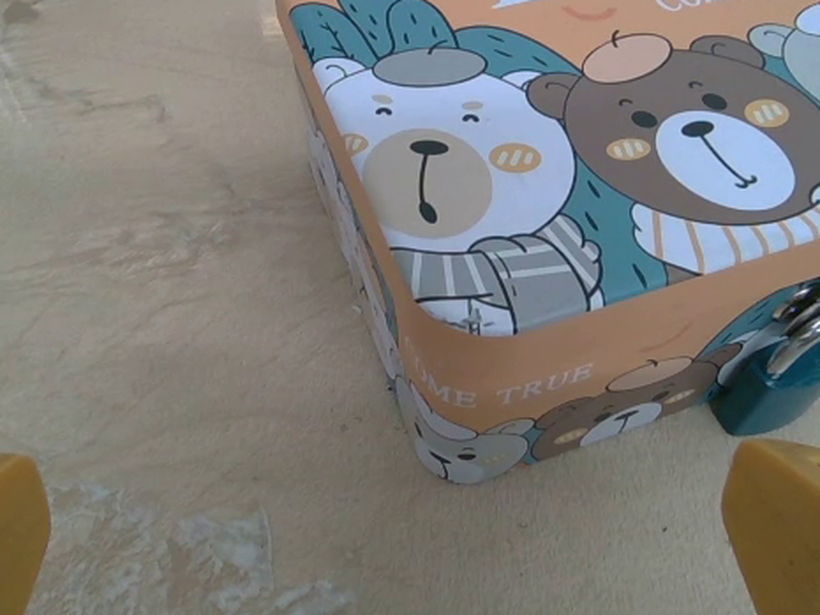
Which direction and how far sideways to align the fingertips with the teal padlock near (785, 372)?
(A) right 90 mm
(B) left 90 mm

A

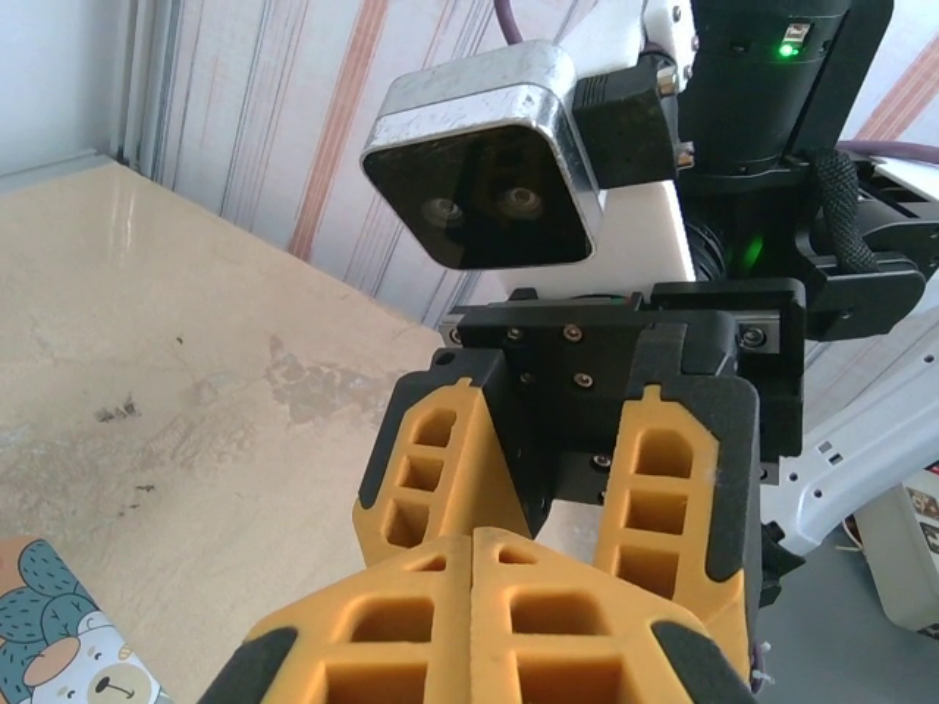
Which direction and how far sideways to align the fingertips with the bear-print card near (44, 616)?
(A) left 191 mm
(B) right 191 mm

A

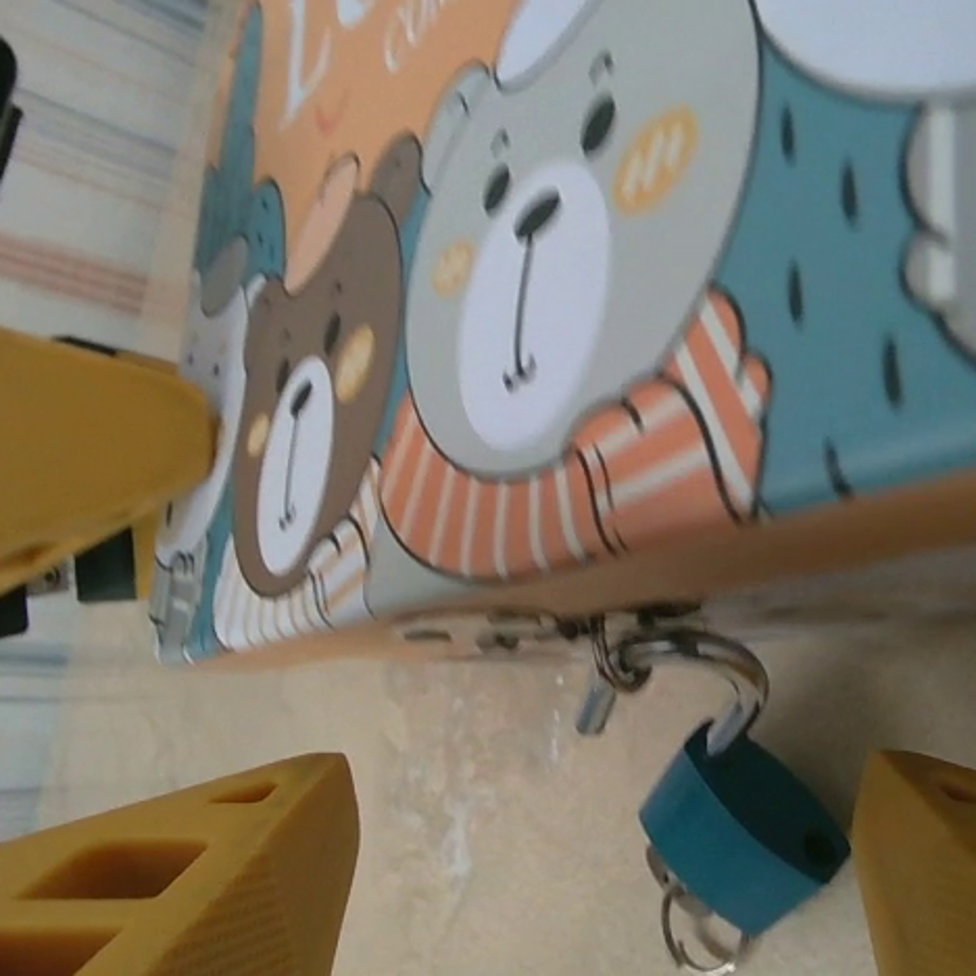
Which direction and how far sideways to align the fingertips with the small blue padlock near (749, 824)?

right 18 mm

